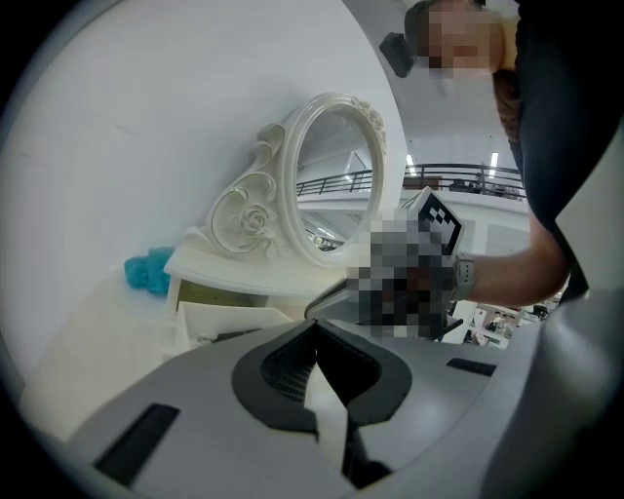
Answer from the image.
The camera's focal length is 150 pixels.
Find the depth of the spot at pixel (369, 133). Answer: 52.9 cm
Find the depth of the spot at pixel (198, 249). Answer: 24.0 cm
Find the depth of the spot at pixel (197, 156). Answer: 22.8 cm
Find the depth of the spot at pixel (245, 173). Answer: 27.6 cm
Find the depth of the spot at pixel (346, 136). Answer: 48.7 cm
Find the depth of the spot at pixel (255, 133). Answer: 29.1 cm
